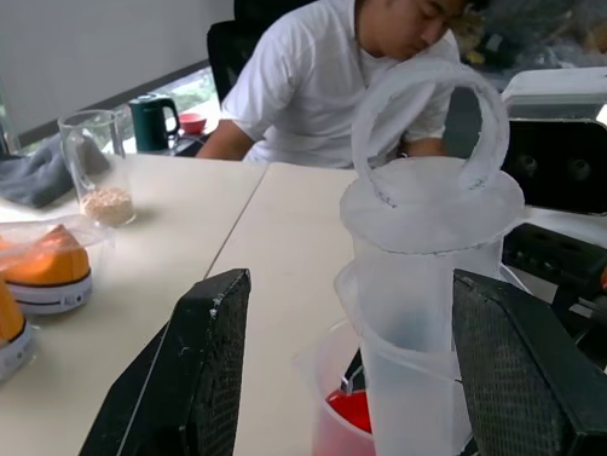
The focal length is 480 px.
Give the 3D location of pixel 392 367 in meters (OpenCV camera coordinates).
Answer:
(0.023, 0.036, 0.120)

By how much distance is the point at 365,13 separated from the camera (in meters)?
0.920

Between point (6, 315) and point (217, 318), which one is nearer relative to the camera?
point (217, 318)

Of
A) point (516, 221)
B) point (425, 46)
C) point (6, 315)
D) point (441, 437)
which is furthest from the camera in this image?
point (425, 46)

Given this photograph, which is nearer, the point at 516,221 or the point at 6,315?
the point at 516,221

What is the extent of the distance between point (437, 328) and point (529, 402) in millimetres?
49

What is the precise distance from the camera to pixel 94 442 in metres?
0.059

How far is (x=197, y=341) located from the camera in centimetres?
6.9

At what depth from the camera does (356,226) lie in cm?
11.1

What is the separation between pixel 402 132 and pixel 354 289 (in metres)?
1.065

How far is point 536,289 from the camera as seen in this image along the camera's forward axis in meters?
0.165

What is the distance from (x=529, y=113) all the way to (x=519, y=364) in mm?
121

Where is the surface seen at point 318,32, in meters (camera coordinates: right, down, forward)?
(0.029, -0.380, 0.941)

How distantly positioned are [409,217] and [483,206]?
0.016 metres

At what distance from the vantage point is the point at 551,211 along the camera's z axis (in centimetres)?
18.7

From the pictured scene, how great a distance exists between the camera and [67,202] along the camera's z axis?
23.66 inches

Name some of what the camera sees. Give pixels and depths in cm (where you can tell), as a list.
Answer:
- person (354, 67): 96.2 cm
- plunger ring (428, 113)

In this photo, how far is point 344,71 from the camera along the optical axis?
3.156 ft
